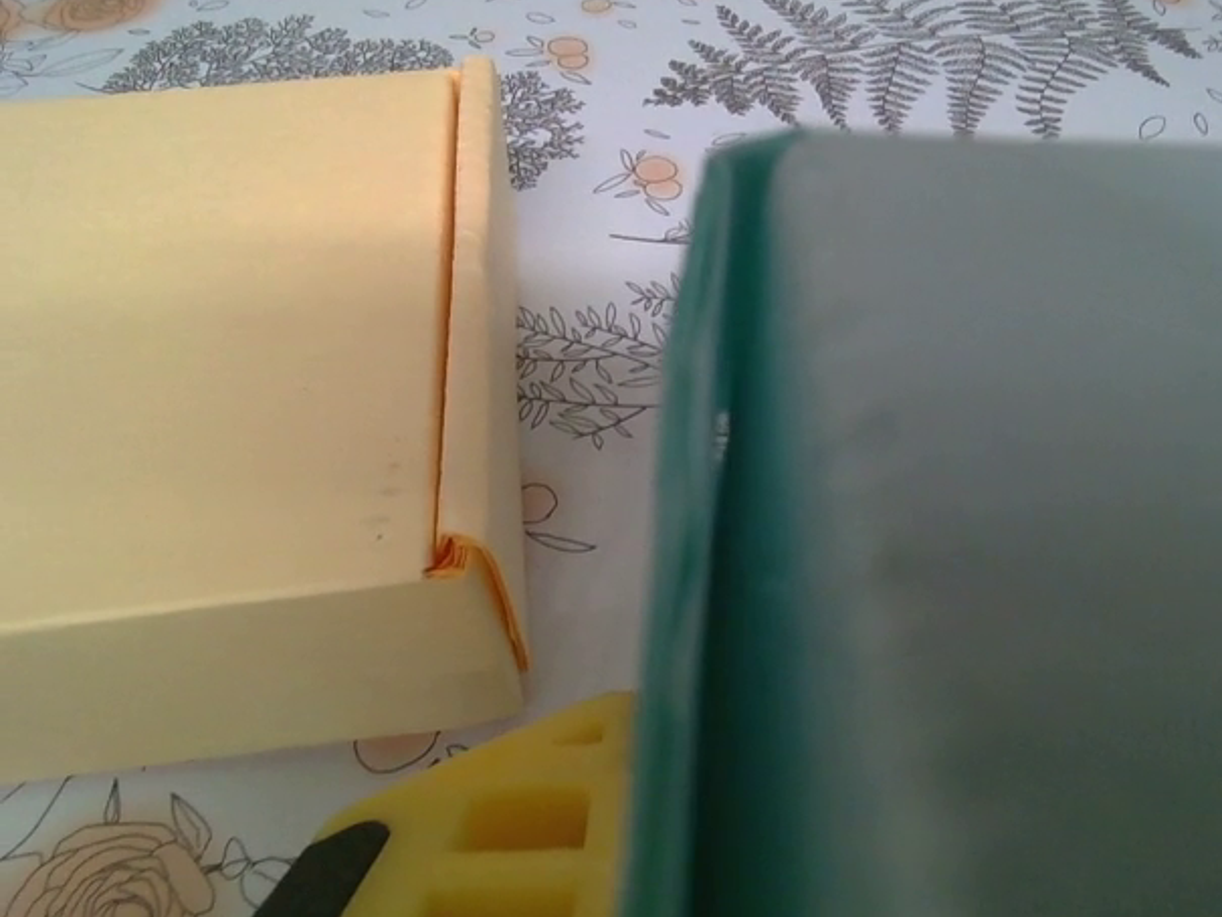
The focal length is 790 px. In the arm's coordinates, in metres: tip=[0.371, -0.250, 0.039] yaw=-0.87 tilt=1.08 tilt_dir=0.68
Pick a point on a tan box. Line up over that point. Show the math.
Tan box: at (223, 364)
Spot straight below the gripper: (662, 779)
Offset right in the image ≈ -0.057 m
Offset up in the image ≈ 0.041 m
Image right, in the arm's axes = (cos(yaw), sin(yaw)) = (cos(-0.87), sin(-0.87)) = (0.645, -0.764)
Image up, in the arm's axes = (-sin(yaw), cos(yaw)) = (0.764, 0.645)
Move = offset right * image right + offset up * image up = -0.057 * (0.645, -0.764) + 0.041 * (0.764, 0.645) = (-0.005, 0.070) m
New position = tip + move = (0.371, -0.250) + (-0.005, 0.070) = (0.366, -0.180) m
Length of the move = sqrt((-0.005)^2 + 0.070^2) = 0.070 m
Lined up to begin with (within 0.02 m)? 0.070 >= 0.02, so no
